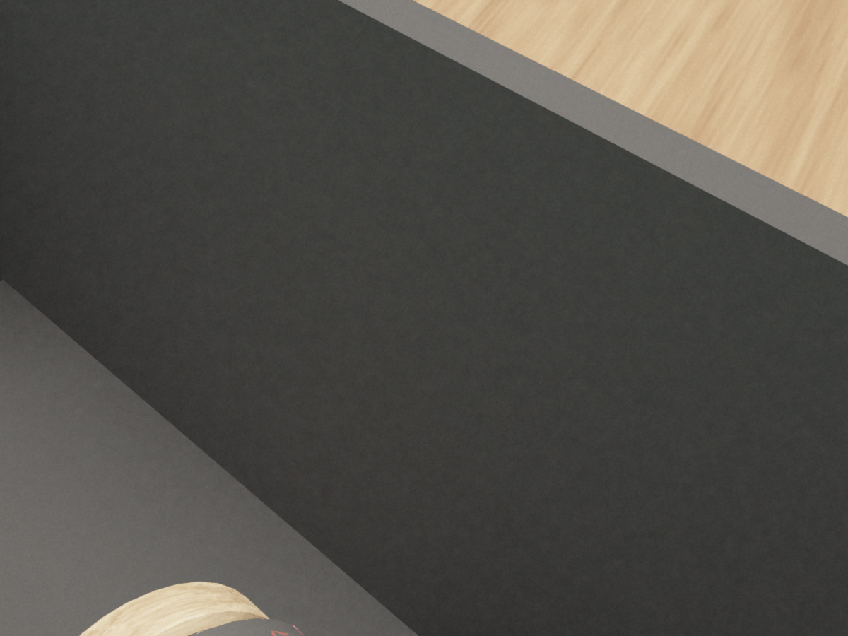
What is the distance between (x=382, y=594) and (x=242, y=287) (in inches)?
3.37

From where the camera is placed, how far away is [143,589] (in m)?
0.43

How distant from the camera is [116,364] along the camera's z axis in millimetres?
493

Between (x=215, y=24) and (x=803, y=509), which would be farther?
(x=215, y=24)

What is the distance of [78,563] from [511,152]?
196 millimetres

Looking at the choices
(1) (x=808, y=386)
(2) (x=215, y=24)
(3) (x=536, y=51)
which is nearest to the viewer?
(1) (x=808, y=386)

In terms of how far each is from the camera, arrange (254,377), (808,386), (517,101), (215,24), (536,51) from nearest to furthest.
(808,386)
(517,101)
(215,24)
(254,377)
(536,51)

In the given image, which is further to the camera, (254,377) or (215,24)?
(254,377)

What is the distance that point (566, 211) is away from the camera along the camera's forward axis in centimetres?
29.5

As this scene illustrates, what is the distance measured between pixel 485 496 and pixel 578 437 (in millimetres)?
43

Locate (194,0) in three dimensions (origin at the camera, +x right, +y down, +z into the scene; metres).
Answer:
(-0.051, -0.071, 0.366)

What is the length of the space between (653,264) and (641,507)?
5.6cm

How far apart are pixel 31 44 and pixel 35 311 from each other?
0.11 meters

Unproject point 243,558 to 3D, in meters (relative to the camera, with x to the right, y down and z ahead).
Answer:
(-0.048, 0.063, 0.435)

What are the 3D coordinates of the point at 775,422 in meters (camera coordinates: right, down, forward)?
(0.059, 0.017, 0.275)

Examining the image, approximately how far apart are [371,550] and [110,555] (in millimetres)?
74

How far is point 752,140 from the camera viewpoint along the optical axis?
60.5 cm

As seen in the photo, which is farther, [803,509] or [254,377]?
[254,377]

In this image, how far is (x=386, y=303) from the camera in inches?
14.04

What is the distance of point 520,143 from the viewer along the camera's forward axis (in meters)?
0.30

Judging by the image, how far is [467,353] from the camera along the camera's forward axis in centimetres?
34.0

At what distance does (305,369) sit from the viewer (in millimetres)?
399

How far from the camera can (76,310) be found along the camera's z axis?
19.68 inches
